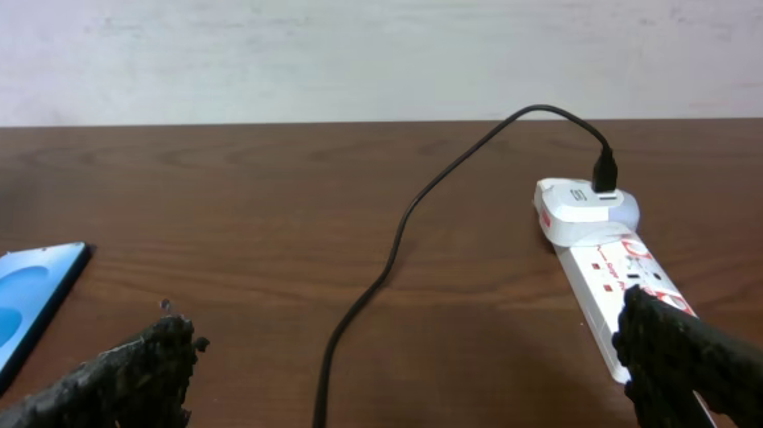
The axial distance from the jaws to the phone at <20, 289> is 19.8 centimetres.
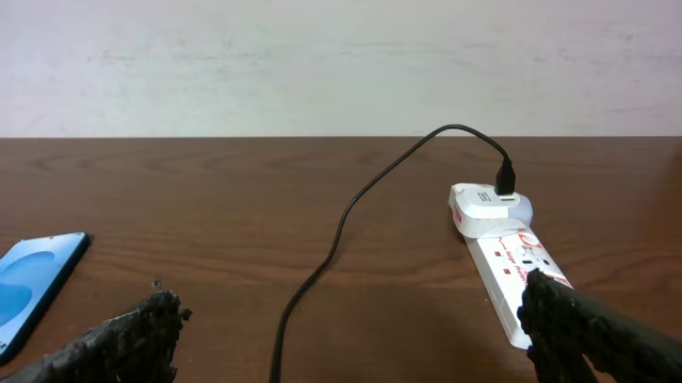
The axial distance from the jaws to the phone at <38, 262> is 20.6 centimetres.
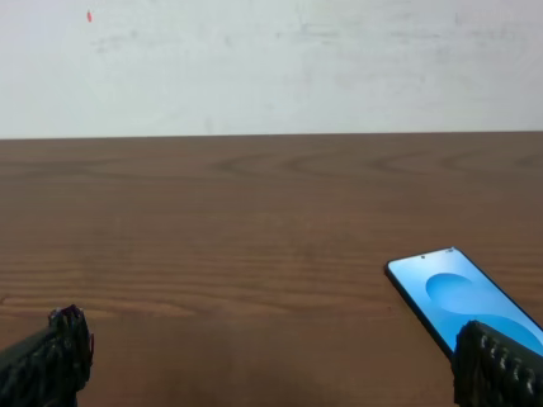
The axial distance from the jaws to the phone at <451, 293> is 19.0 centimetres.
